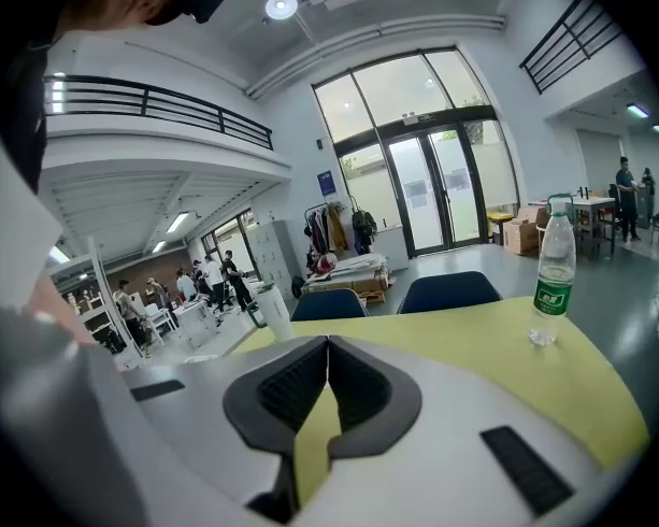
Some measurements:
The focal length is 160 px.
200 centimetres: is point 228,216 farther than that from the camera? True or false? true
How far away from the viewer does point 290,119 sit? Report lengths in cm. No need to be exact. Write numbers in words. two hundred seventy-eight centimetres
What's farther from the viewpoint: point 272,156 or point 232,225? point 232,225
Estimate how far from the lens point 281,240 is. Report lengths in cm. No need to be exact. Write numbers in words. three hundred forty-one centimetres
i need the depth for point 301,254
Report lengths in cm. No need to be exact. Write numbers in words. three hundred sixty-eight centimetres
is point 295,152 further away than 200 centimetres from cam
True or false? true
